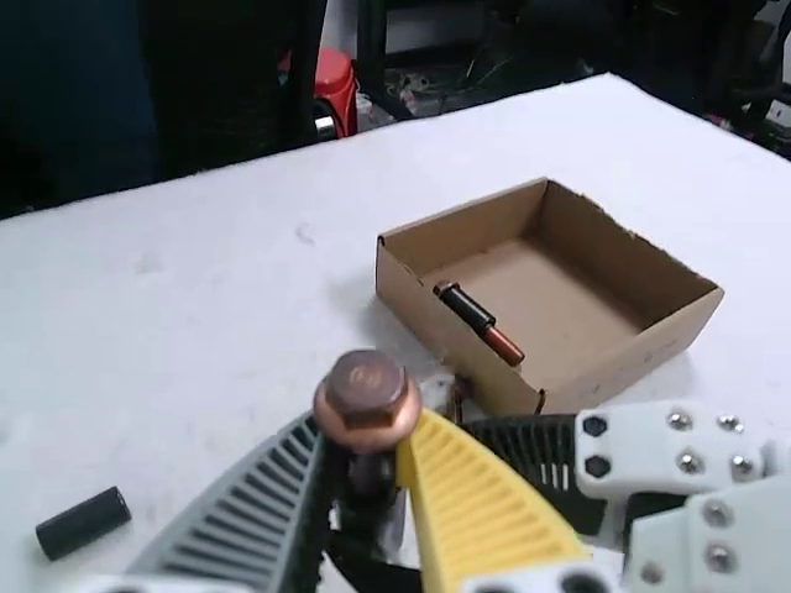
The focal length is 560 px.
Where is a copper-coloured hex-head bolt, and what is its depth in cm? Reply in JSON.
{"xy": [366, 402], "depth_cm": 11.0}
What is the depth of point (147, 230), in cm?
47.7
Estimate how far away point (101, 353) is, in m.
0.37
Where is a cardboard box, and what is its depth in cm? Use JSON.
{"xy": [597, 305], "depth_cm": 47.0}
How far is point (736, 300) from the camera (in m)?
0.49
